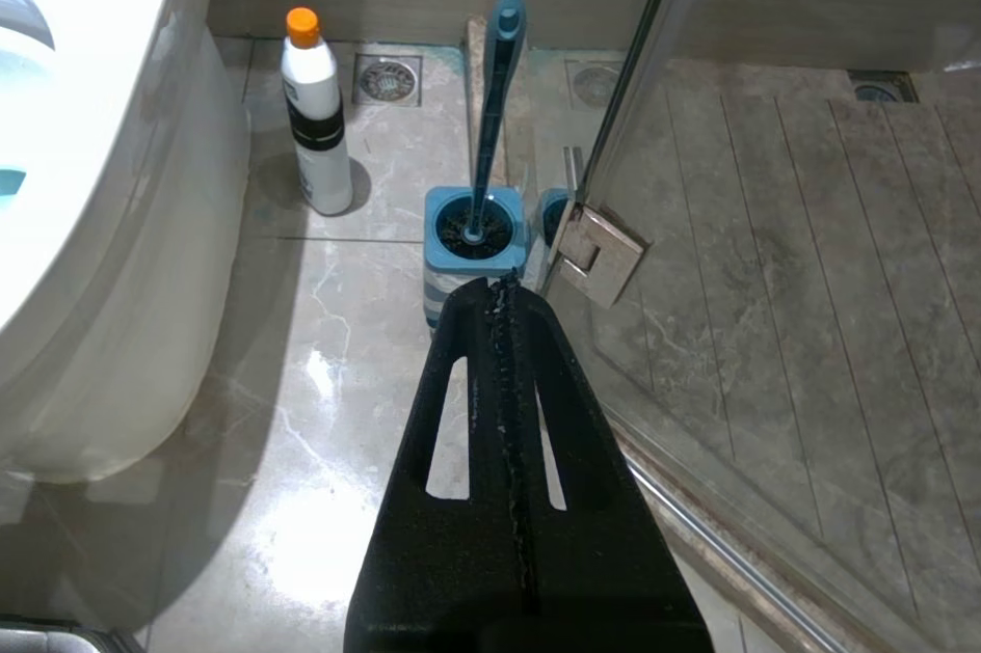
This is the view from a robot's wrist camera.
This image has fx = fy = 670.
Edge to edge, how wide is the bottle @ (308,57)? 5.4 centimeters
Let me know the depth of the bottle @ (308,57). 65.3 centimeters
